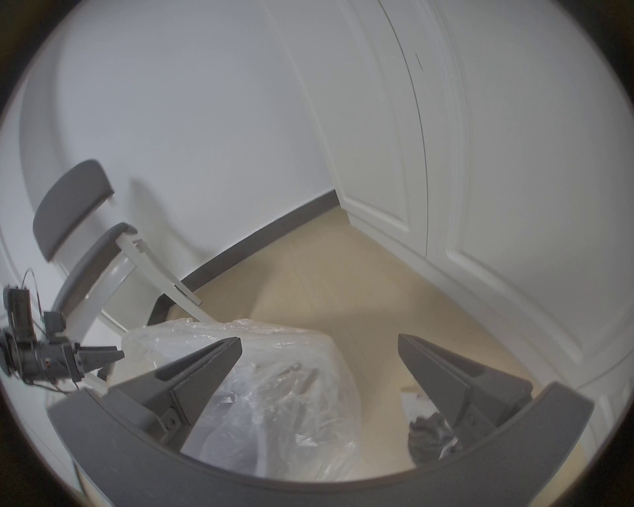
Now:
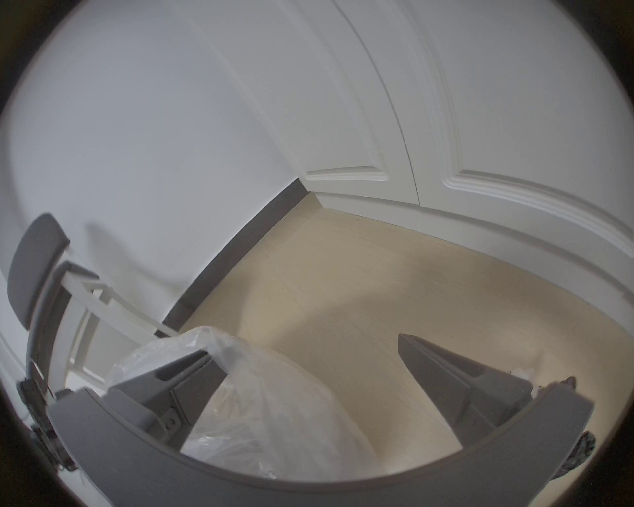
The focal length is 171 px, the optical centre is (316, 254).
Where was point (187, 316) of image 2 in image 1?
[204, 281]
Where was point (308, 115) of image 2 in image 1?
[361, 156]
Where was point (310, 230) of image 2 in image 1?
[334, 242]
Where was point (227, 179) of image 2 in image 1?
[273, 174]
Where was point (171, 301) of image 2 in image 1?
[194, 266]
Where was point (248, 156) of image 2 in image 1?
[296, 159]
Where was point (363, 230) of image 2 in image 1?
[378, 258]
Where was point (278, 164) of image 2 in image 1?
[321, 171]
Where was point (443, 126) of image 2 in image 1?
[458, 217]
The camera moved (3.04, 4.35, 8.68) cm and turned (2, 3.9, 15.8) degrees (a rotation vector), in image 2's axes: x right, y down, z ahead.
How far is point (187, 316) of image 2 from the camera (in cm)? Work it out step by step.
Same point in image 1: (204, 281)
Lens distortion: too large to triangulate
Depth ≈ 65.0 cm
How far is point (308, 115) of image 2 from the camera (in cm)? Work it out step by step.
Same point in image 1: (361, 156)
Lens distortion: too large to triangulate
Depth ≈ 27.4 cm
